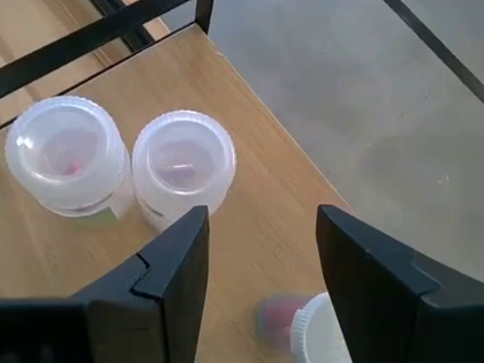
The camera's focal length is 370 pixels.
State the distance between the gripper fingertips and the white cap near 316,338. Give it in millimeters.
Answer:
34
